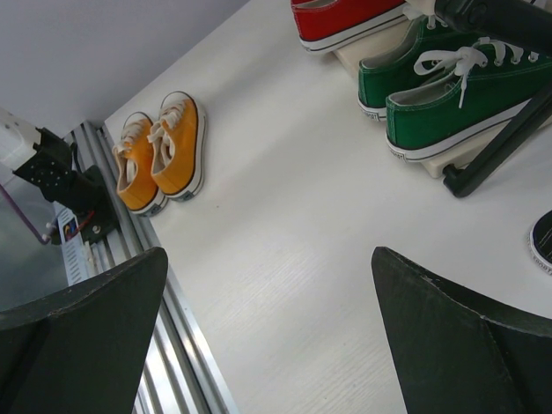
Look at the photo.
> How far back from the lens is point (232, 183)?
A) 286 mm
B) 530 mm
B)
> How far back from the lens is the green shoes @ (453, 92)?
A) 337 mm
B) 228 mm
A)
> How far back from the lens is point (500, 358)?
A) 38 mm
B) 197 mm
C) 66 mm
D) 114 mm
C)
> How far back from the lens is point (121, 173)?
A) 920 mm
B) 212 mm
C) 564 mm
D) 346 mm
C)
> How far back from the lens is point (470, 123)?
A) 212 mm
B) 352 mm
B)
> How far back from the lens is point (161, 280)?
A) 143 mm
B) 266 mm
A)
